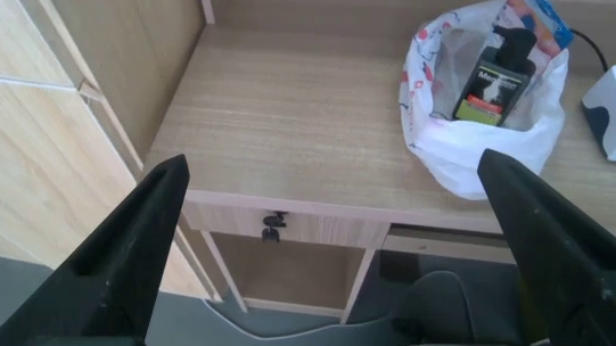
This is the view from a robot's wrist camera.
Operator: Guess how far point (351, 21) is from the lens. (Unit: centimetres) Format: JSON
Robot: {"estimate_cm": 66}
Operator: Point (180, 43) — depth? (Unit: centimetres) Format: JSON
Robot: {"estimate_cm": 58}
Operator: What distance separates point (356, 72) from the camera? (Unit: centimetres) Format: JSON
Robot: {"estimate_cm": 58}
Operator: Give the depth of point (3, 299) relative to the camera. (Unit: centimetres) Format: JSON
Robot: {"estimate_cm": 109}
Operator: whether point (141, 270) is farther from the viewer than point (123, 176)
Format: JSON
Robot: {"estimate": false}
